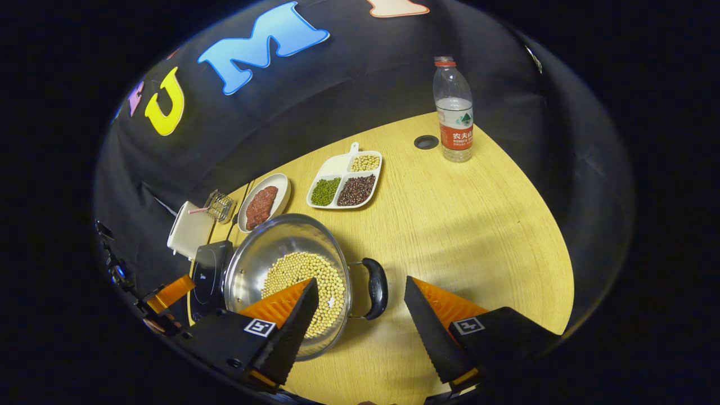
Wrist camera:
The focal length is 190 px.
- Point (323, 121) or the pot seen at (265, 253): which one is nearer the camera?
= pot seen at (265, 253)
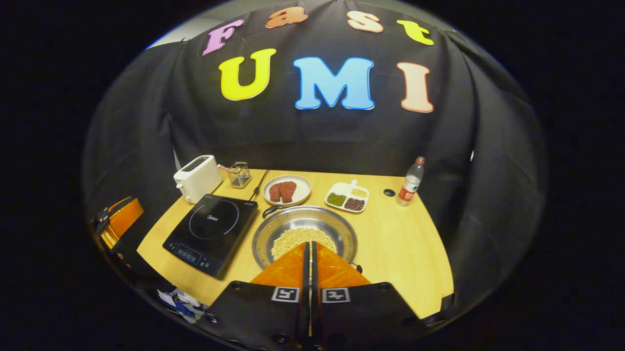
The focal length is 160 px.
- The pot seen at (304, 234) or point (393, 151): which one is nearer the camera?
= pot seen at (304, 234)
